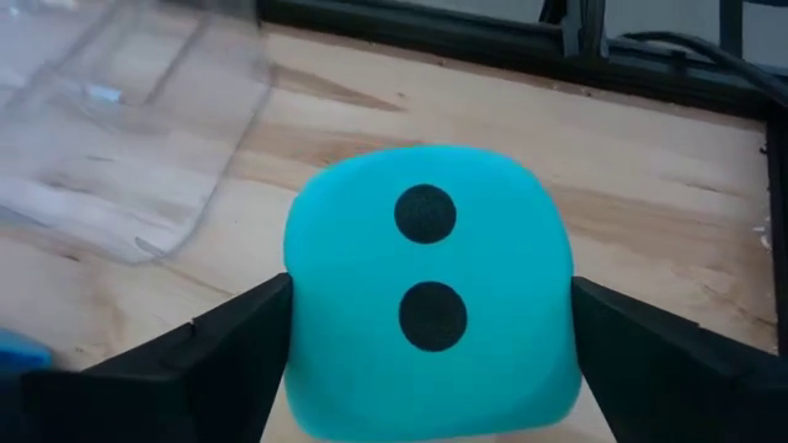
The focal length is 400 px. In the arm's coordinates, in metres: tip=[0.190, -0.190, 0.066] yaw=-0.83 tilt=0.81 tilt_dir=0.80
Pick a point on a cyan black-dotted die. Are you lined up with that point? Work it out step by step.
Cyan black-dotted die: at (431, 289)
Where the gripper would land if lowered straight down: (433, 292)
Gap right in the picture ≈ -0.001 m
Gap up in the picture ≈ -0.002 m
Picture right, in the arm's axes = (cos(yaw), sin(yaw)) = (cos(-0.83), sin(-0.83)) = (0.675, -0.738)
Picture up, in the arm's axes = (-sin(yaw), cos(yaw)) = (0.738, 0.675)
Move = gap right · picture right + gap up · picture up = -0.001 · (0.675, -0.738) + (-0.002) · (0.738, 0.675) = (-0.002, -0.001) m
Goal = tip + move = (0.190, -0.190) + (-0.002, -0.001) = (0.188, -0.191) m
Length of the move = √((-0.002)² + (-0.001)²) = 0.002 m
Lined up (within 0.02 m)? 0.002 < 0.02, so yes
